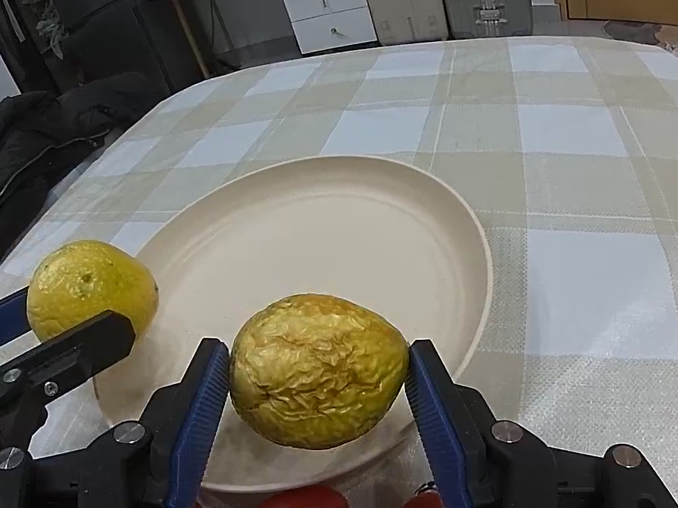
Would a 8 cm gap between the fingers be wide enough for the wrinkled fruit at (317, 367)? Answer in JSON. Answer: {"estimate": true}
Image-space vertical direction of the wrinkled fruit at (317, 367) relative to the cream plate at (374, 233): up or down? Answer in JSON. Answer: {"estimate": "down"}
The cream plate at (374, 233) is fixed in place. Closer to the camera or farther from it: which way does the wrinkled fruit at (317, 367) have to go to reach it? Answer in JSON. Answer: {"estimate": "farther"}
